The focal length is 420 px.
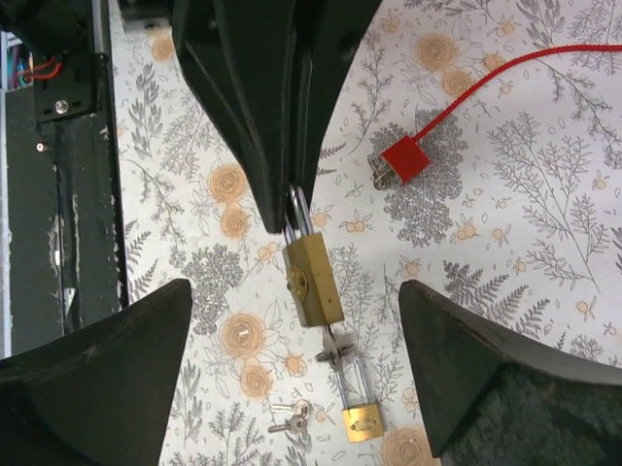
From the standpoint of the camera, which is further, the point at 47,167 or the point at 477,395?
the point at 47,167

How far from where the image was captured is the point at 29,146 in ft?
1.458

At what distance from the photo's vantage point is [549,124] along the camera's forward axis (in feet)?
1.261

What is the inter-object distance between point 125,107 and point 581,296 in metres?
0.472

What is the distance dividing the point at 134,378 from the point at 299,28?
102 mm

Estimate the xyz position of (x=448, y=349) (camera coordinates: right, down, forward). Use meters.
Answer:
(0.033, 0.028, 0.102)

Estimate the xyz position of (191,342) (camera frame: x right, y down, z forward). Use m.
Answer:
(-0.111, 0.102, 0.386)

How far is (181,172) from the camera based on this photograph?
420 millimetres

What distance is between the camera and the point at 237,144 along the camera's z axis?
0.553 ft

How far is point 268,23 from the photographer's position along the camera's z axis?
0.107 m

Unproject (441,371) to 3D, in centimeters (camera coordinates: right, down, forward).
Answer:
(3.3, 3.5, 10.8)

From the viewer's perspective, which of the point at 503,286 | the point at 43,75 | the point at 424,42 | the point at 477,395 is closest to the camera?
the point at 477,395

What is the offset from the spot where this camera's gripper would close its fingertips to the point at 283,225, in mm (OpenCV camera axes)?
(-5, -23, 18)

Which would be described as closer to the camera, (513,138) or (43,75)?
(513,138)

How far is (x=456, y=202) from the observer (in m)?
0.381

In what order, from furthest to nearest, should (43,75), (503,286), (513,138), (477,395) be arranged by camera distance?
1. (43,75)
2. (513,138)
3. (503,286)
4. (477,395)

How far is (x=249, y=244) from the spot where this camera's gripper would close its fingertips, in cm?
25.4

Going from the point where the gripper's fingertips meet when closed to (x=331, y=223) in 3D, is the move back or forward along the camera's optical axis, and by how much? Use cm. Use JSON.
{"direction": "forward", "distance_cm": 24.2}

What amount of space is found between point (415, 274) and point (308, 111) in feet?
0.871

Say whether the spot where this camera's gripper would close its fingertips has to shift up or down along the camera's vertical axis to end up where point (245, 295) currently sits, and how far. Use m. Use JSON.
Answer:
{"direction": "down", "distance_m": 0.038}

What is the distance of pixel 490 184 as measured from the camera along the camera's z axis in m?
0.380

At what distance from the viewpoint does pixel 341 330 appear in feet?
1.218

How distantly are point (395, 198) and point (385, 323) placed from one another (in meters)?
0.113

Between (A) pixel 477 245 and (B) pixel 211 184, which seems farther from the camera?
(B) pixel 211 184

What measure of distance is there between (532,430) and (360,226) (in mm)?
323

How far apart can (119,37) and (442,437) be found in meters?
0.512

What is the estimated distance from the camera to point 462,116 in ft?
1.298
